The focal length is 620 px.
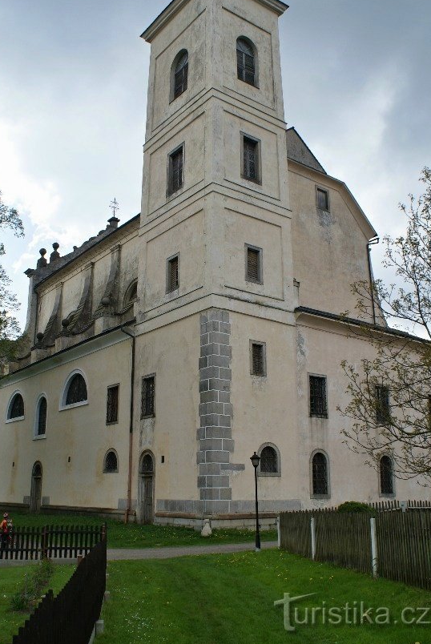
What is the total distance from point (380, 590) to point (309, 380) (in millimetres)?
14692

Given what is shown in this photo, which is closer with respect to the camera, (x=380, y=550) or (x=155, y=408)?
(x=380, y=550)

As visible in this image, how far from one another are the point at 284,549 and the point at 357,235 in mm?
19845

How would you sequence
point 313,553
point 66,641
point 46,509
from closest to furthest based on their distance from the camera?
point 66,641
point 313,553
point 46,509

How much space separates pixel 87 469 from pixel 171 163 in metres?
14.3

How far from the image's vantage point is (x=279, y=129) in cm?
2746

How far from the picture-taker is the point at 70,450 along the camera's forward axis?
3023 cm

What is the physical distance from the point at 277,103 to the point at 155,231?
8.05 m

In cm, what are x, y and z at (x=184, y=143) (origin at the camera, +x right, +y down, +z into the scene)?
(-132, -761, 2644)

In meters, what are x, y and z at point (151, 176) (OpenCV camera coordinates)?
(-2.92, -6.68, 28.44)

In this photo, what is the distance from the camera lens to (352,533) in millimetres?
12225

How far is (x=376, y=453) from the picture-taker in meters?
25.8

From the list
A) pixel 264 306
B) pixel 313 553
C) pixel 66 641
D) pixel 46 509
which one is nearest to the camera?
pixel 66 641

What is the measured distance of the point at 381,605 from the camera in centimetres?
947

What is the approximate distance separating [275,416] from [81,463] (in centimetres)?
1090

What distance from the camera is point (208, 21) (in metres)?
26.5

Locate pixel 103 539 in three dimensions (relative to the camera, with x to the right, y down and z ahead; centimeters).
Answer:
(-192, 374, 1075)

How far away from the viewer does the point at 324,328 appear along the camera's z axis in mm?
25913

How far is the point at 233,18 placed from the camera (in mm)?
27357

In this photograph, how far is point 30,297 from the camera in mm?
45264

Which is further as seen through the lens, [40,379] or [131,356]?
[40,379]

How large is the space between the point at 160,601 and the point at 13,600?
95.2 inches

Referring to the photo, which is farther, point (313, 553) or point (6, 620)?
point (313, 553)
